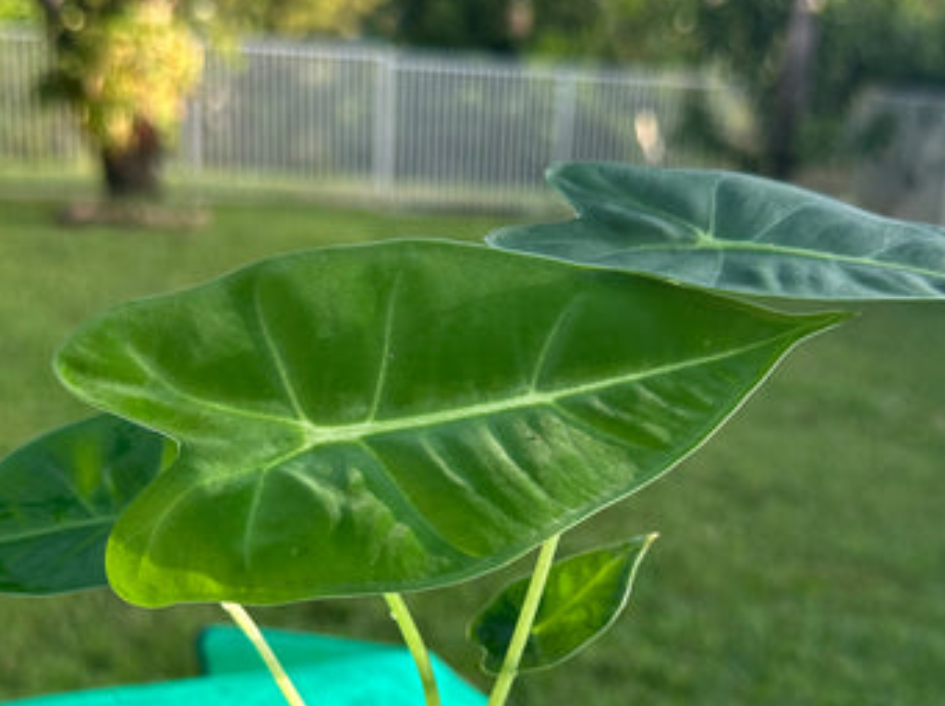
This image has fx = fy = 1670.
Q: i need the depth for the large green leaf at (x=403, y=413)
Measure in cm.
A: 33.1 centimetres
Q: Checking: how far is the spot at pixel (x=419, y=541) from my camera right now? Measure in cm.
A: 31.1 centimetres
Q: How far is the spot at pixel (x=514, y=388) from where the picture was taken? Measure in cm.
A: 33.2 centimetres
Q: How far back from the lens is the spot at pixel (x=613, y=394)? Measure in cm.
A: 33.0 centimetres
